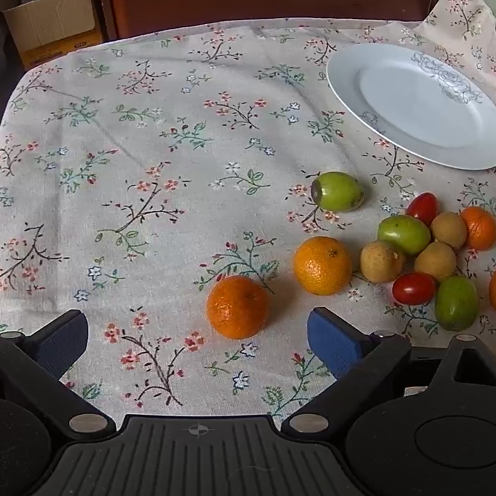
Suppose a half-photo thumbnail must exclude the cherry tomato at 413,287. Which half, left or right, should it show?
Left.

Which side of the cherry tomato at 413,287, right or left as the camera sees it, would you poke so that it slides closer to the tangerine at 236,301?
Right.

